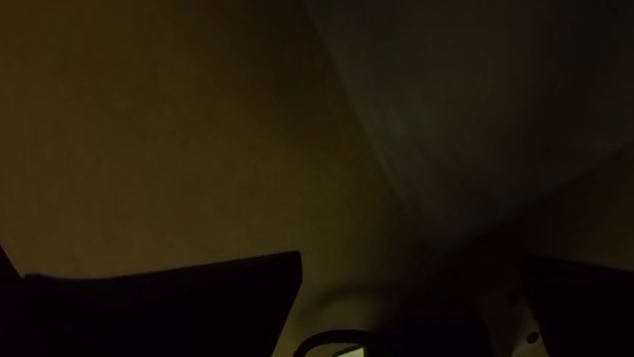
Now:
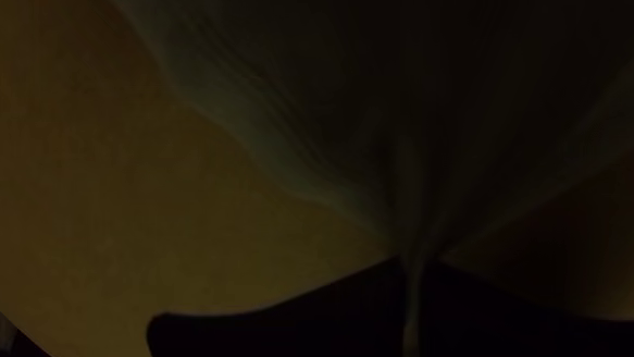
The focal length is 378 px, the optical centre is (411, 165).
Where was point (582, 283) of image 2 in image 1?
[539, 247]
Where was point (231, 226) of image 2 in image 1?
[290, 121]
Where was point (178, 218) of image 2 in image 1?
[249, 105]
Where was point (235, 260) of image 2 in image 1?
[279, 153]
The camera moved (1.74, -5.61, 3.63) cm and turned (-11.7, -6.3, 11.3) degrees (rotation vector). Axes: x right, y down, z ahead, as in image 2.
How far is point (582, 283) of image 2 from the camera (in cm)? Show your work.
In image 1: (539, 247)
Lens distortion: too large to triangulate
Depth by eye: about 13.2 cm
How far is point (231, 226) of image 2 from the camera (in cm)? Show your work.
In image 1: (290, 121)
Lens distortion: too large to triangulate
Depth by eye: about 10.3 cm
